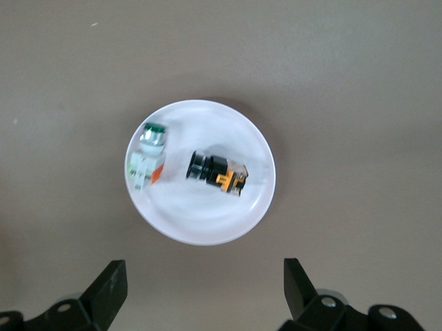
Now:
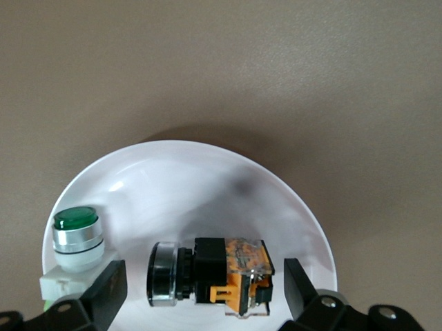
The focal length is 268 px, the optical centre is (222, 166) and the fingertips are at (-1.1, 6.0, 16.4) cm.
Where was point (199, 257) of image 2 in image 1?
[215, 161]
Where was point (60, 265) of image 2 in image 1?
[141, 149]
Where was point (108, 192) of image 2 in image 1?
[171, 120]
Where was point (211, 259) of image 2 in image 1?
[221, 162]
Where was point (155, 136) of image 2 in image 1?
[204, 97]
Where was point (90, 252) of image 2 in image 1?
[157, 147]
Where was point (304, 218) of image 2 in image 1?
[268, 159]
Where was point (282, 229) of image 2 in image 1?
[256, 162]
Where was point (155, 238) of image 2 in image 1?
[189, 152]
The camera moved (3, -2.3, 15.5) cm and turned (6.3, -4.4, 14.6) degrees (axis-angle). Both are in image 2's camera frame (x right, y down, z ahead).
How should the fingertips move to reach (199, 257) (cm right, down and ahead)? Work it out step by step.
In image 1: (215, 161)
Lens distortion: small
Corrected for the turn = (215, 161) rotated by (-6.3, 4.4, -14.6) degrees = (238, 190)
Shift in y = 190 - 257 = -67 px
Pixels from centre = 190 - 166 = 24 px
Depth = (focal length · move down - pixels from centre · move ahead) / shift = (268 · (-2.3) - 24 · 15.5) / (-67) = (-616.4 - 372) / (-67) = -988.4 / (-67) = 14.8 cm
Right of the camera = (x - centre x) · depth / focal length = (199 - 222) · 14.8 / 268 = -1.3 cm
Down from the camera = (y - centre y) · depth / focal length = (257 - 166) · 14.8 / 268 = 5.0 cm
From the fingertips = (right, down, depth) - fingertips = (-1.3, 5.0, 14.8) - (-1.1, 6.0, 16.4) = (-0.2, -1.0, -1.6) cm
Is that point where the fingertips would close? maybe
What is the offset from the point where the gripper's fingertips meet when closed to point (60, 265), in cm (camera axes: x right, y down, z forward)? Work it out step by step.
In image 1: (141, 149)
Lens distortion: small
Corrected for the turn = (141, 149) rotated by (-6.3, 4.4, -14.6) degrees = (165, 196)
Shift in x = 165 - 60 = 105 px
Pixels from centre = 165 - 222 = -57 px
Depth = (focal length · move right - pixels from centre · move ahead) / shift = (268 · 3 - (-57) · 15.5) / 105 = (804 - (-883.5)) / 105 = 1687.5 / 105 = 16.1 cm
Right of the camera ≈ -9.9 cm
Down from the camera ≈ 6.1 cm
From the fingertips = (right, down, depth) - fingertips = (-9.9, 6.1, 16.1) - (-1.1, 6.0, 16.4) = (-8.8, 0.1, -0.3) cm
Is that point where the fingertips would close? no
